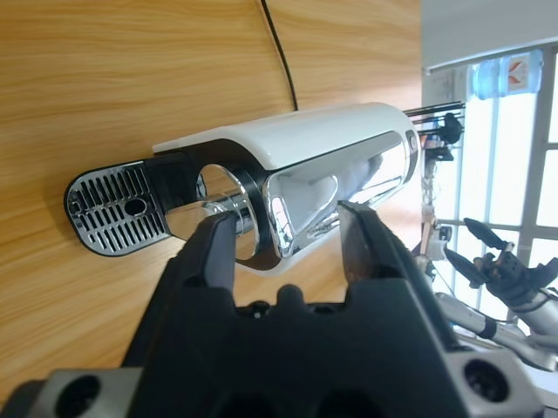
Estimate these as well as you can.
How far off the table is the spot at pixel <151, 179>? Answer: approx. 2.7 cm
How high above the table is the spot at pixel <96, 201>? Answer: approx. 2.5 cm
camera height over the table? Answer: approx. 30.7 cm
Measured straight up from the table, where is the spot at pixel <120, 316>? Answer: approx. 0.0 cm
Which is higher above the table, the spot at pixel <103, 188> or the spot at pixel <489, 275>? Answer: the spot at pixel <489, 275>
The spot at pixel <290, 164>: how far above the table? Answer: approx. 20.1 cm
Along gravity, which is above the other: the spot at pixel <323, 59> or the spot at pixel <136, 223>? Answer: the spot at pixel <136, 223>
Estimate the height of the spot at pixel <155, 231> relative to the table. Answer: approx. 2.5 cm
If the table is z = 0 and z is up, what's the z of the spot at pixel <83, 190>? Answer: approx. 2.5 cm
